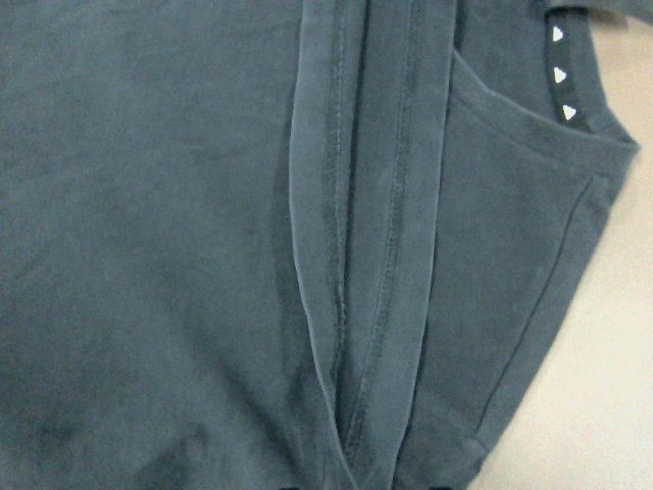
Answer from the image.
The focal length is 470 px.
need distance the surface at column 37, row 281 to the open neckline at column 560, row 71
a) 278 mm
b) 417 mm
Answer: a
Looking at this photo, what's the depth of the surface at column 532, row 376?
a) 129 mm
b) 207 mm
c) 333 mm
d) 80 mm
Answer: b
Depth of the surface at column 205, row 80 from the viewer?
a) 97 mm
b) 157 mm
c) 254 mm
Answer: c
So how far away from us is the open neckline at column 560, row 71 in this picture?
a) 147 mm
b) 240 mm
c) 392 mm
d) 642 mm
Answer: b
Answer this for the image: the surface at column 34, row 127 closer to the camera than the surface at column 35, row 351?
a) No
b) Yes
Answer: a
